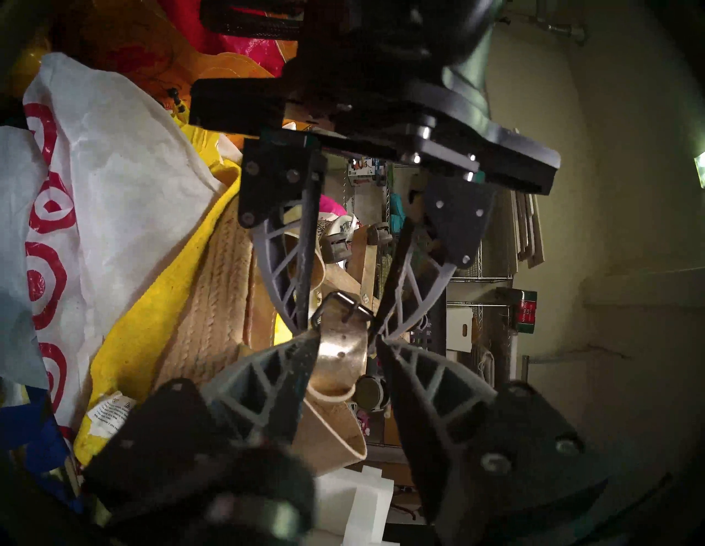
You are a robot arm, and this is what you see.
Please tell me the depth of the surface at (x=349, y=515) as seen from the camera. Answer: roughly 864 mm
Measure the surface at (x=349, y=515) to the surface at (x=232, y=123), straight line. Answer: roughly 1259 mm
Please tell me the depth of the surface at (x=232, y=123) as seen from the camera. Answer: roughly 101 mm
